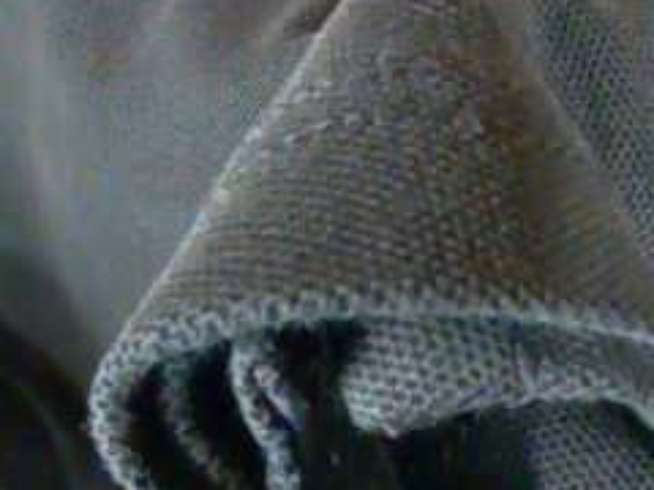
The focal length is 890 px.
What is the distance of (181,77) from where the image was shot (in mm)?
147

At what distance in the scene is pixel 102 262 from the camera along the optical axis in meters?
0.164

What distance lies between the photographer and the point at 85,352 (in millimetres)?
174

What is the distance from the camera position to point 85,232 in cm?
16.5

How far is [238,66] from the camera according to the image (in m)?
0.143

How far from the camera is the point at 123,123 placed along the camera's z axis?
0.504 feet

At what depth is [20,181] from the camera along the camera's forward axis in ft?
0.563

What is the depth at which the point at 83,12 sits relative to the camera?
0.155 m

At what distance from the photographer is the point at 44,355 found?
179mm
